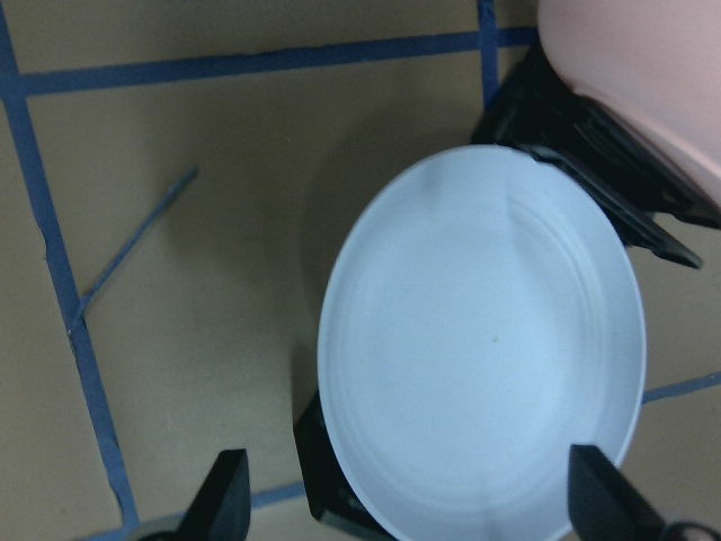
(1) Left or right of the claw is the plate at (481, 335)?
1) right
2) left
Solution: 1)
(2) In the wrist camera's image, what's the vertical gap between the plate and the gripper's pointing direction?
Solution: up by 0.014 m
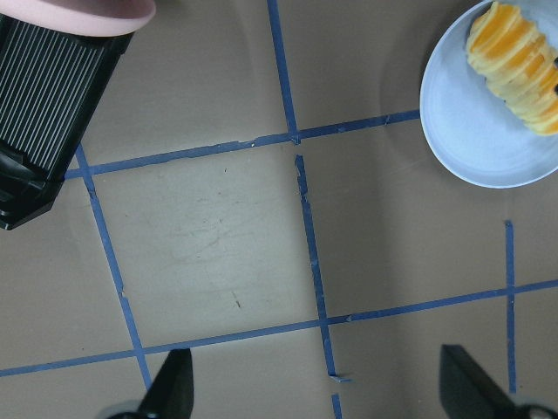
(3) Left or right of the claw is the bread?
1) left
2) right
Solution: 2)
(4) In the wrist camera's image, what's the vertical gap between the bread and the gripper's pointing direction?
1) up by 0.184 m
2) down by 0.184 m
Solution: 1)
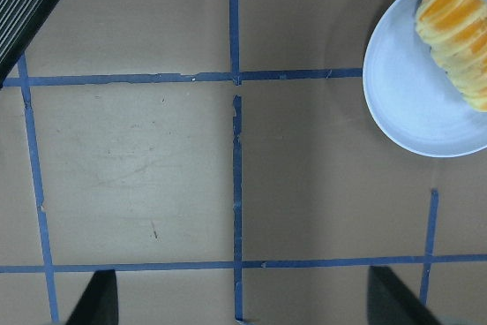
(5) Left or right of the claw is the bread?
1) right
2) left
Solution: 1)
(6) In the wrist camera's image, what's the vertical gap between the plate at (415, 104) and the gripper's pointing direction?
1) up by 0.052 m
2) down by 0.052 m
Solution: 1)
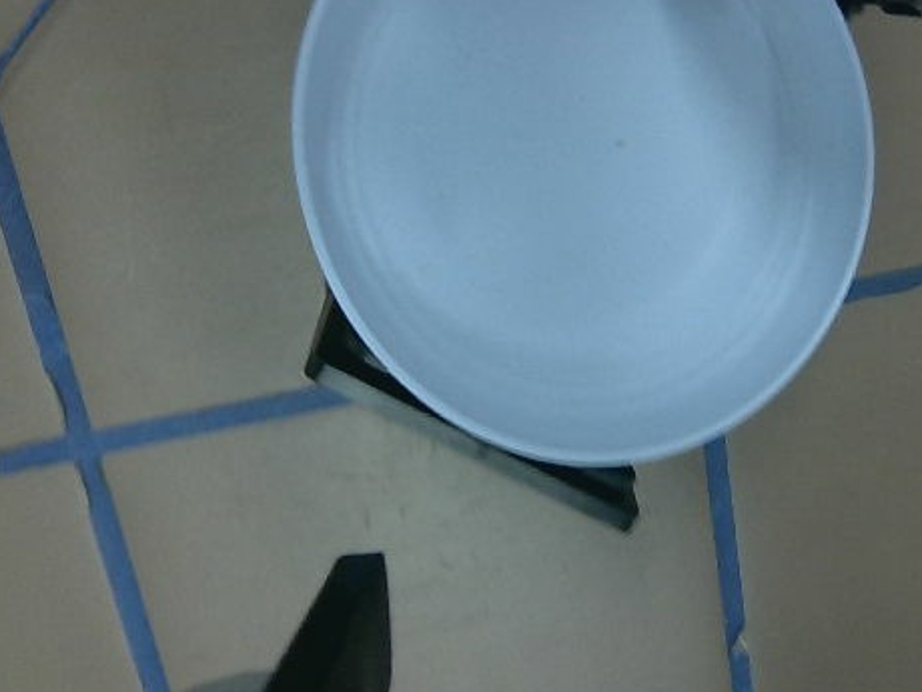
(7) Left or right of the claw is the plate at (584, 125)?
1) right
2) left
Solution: 2)
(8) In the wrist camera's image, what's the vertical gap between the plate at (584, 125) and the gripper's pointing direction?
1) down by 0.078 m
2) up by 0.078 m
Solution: 2)
